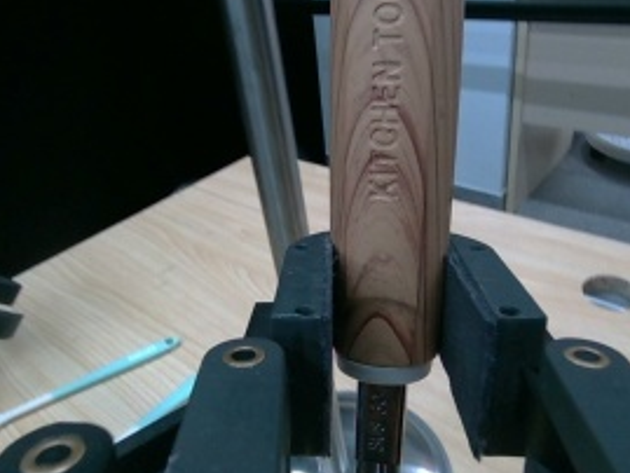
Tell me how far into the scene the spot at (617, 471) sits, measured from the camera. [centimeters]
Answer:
4.8cm.
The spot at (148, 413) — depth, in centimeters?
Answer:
39.9cm.
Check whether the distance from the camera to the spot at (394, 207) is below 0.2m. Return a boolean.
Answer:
True
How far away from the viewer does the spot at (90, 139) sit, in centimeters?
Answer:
156.7cm.
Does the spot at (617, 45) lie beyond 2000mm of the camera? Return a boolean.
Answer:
False
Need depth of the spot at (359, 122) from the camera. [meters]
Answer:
0.091m.
